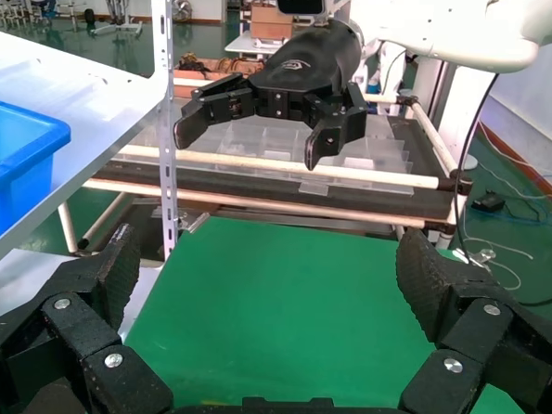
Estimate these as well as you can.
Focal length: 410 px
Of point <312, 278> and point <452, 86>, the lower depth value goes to point <312, 278>.
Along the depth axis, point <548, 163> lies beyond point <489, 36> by 234 centimetres.
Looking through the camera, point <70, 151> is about 43 centimetres away.
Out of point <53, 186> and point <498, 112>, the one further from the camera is point <498, 112>.
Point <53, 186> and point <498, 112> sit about 389 centimetres from each other.
